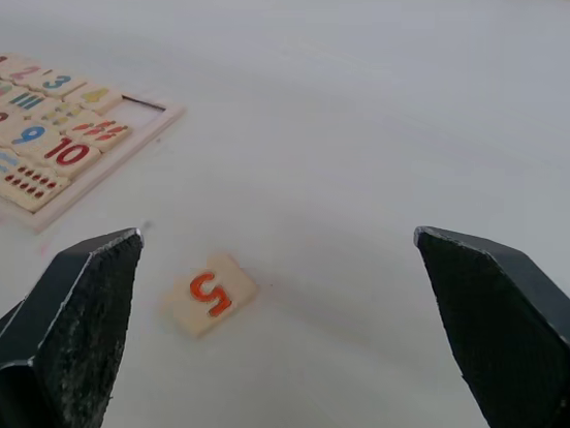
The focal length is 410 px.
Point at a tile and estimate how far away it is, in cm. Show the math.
Position in the image: (201, 300)
Endpoints: (176, 319), (242, 270)
Apparent span = √((242 - 176)² + (319 - 270)²) = 82 px
Real span ≈ 3.6 cm
Depth = focal length × real span / apparent span = 410 × 3.6 / 82 = 18.0 cm
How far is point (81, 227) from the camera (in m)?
0.207
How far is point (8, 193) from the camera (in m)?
0.222
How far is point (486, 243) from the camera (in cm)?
8.1
